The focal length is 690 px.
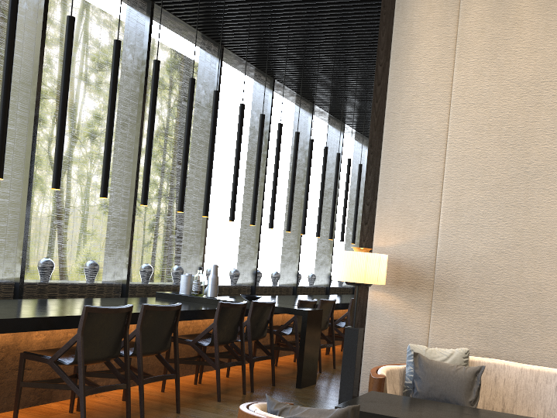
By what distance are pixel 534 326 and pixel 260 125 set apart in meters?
4.29

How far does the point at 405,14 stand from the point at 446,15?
0.31m

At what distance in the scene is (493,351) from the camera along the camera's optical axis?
4539 mm

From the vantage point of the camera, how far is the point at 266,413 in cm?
267

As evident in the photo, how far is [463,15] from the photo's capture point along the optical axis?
4901 millimetres

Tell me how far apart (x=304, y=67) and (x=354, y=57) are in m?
0.92

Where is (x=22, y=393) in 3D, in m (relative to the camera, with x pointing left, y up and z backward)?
(1.80, -1.30, -4.85)

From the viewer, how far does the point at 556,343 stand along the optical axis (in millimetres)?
4366

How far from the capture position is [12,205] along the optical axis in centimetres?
648

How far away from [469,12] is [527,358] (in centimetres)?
243

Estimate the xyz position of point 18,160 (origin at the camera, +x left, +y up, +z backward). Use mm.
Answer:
(2340, 426, -6396)

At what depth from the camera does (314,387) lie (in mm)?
6603

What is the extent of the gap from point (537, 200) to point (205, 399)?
10.1 feet

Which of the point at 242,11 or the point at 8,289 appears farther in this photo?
the point at 242,11

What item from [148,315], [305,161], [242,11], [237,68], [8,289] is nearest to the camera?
[148,315]

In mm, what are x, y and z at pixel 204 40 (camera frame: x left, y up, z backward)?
(932, 2143, -9079)

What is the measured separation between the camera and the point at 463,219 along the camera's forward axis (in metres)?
4.73

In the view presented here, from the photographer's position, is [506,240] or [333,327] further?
[333,327]

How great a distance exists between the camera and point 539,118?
458 cm

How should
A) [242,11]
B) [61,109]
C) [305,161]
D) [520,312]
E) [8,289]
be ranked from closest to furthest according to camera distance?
1. [520,312]
2. [61,109]
3. [8,289]
4. [242,11]
5. [305,161]

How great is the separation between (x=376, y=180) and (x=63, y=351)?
8.04 ft

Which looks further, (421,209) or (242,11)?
(242,11)

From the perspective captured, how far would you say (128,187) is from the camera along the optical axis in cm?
778
